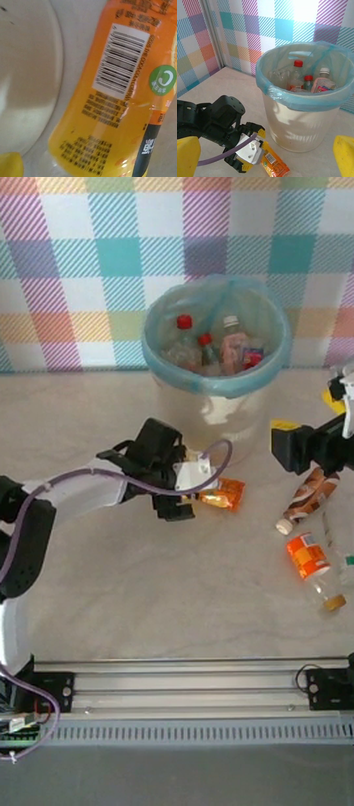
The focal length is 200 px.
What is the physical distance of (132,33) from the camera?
89 mm

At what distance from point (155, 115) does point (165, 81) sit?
1.8cm

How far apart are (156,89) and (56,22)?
132 mm

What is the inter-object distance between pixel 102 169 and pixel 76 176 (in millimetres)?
14

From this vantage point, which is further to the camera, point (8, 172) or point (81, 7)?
point (81, 7)

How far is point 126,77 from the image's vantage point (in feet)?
0.294

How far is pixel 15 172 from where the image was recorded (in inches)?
3.57

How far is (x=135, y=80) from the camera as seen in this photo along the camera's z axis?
8.9cm

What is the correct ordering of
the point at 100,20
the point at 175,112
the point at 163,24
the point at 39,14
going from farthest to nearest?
1. the point at 39,14
2. the point at 175,112
3. the point at 100,20
4. the point at 163,24

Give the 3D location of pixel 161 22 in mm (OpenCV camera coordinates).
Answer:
(33, -30, 84)

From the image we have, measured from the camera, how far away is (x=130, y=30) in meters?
0.089

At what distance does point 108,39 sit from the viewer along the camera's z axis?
3.76 inches

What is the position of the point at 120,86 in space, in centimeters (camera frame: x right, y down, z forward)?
(1.5, -0.1, 9.1)

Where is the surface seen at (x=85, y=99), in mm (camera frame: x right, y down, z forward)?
(-1, 6, 100)

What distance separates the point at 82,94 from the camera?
10.2 centimetres

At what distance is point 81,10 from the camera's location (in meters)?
0.179

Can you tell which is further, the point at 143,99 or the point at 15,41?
the point at 15,41

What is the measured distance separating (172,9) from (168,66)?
2.5 centimetres

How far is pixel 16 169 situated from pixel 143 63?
75 mm

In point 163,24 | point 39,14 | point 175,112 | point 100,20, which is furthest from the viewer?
point 39,14

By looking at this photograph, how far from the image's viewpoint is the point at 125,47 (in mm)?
90

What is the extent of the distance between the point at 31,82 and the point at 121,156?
0.092 metres

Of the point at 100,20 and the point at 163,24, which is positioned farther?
the point at 100,20
